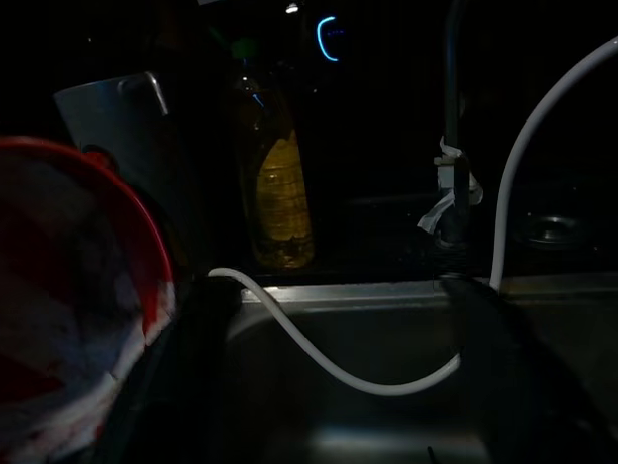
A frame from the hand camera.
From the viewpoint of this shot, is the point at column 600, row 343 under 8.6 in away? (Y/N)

N

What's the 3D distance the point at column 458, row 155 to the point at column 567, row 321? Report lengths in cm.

19.8 cm

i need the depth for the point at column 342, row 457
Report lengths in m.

0.470 m

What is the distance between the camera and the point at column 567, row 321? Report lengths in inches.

15.9 in

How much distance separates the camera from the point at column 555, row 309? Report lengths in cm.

40.5 cm

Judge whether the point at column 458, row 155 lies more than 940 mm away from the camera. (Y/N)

N

